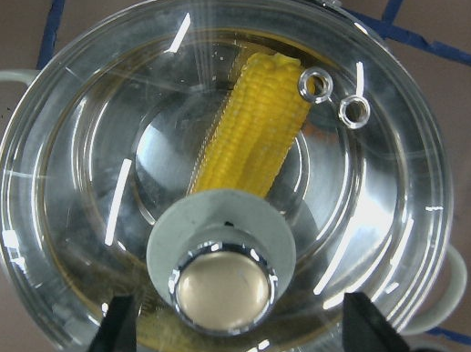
Check the distance from my fingertips to the lid @ column 109, row 129. Give it in meters. Tell me briefly.
Answer:
Straight-line range from the fingertips to the lid @ column 109, row 129: 0.173 meters.
Tell me how far the end effector's fingertips are from the corn @ column 265, row 112. Give it in meters. Tell me briefly.
Answer:
The straight-line distance between the gripper tips and the corn @ column 265, row 112 is 0.124 meters.
